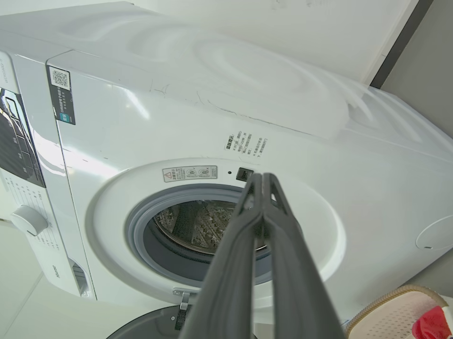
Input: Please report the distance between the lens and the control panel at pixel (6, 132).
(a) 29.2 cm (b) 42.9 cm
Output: (a)
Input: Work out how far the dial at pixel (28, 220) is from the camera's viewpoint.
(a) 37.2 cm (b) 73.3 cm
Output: (a)
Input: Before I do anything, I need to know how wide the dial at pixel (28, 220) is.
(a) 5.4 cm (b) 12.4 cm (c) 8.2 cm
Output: (a)
